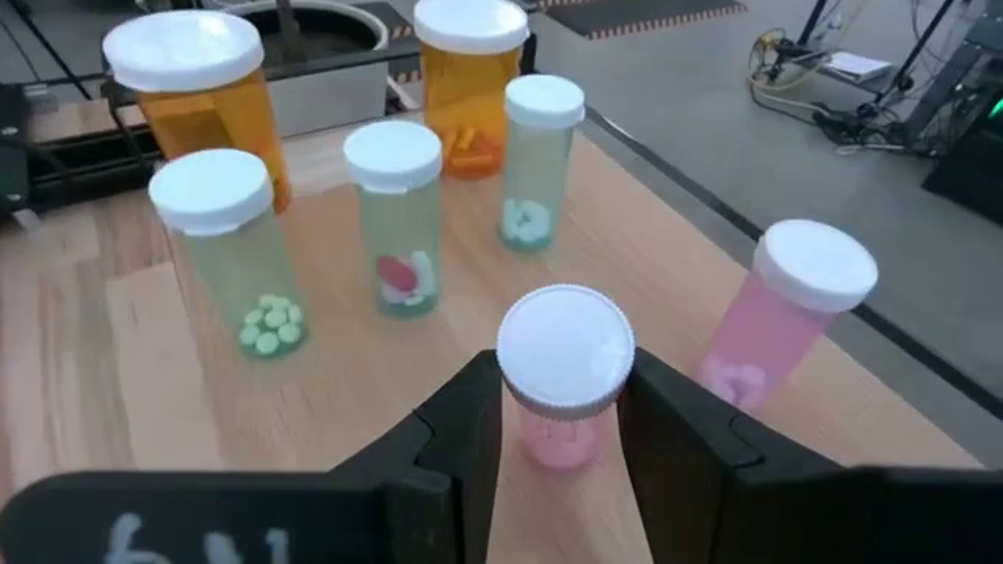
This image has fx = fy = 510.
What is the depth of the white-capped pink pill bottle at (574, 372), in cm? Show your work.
Real size ≈ 2.3 cm
Edges: (510, 392), (633, 354)
Size in the image = sqrt((633 - 510)^2 + (392 - 354)^2) = 129 px
Distance from the camera = focal length * real size / size in the image = 510 * 2.3 / 129 = 9.1 cm
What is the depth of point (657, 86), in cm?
260.5
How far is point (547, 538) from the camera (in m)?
0.13
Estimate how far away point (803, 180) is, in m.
2.11
